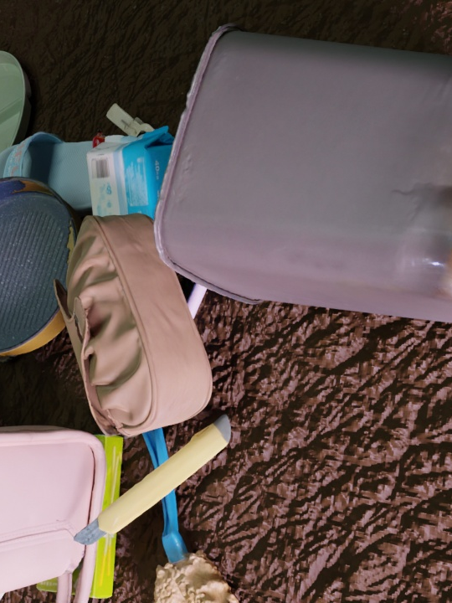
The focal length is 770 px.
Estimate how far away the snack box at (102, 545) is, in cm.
78.1
